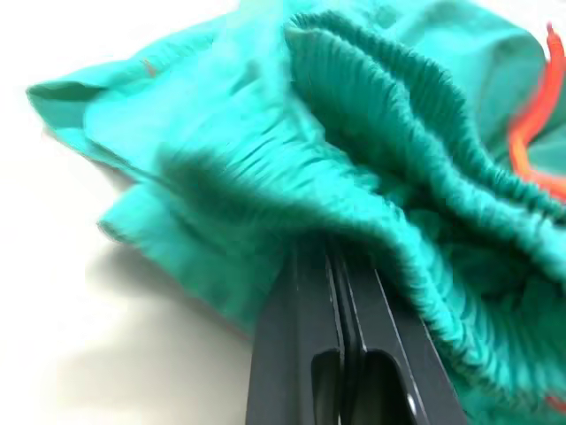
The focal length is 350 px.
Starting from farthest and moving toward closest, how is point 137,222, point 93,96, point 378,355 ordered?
point 93,96 → point 137,222 → point 378,355

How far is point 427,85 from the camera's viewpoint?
7.1 centimetres

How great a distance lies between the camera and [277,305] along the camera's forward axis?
2.51 inches

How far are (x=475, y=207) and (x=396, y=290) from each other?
23 millimetres

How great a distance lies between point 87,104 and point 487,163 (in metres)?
0.13

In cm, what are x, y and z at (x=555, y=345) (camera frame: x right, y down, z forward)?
(4.9, 2.4, 6.1)

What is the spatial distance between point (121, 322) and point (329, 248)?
2.55 inches

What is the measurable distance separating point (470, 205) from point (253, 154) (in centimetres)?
4.4

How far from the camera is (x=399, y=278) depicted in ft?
0.21

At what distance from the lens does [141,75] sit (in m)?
0.13

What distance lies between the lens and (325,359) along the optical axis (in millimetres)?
55

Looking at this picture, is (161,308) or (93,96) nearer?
(161,308)

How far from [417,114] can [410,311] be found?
4.0 centimetres

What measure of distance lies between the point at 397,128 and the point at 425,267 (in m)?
0.03

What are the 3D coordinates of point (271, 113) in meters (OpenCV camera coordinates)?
(-0.002, -0.023, 0.081)

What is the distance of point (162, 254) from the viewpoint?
89 mm

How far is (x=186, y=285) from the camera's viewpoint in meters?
0.09

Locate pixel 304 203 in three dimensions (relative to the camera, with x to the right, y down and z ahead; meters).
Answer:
(0.004, -0.002, 0.066)

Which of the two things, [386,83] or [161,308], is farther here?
[161,308]

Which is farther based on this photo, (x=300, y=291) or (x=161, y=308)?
(x=161, y=308)

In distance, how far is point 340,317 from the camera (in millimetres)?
62

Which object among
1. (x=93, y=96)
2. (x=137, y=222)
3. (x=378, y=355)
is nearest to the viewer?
(x=378, y=355)

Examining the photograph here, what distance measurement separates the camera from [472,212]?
0.221 feet
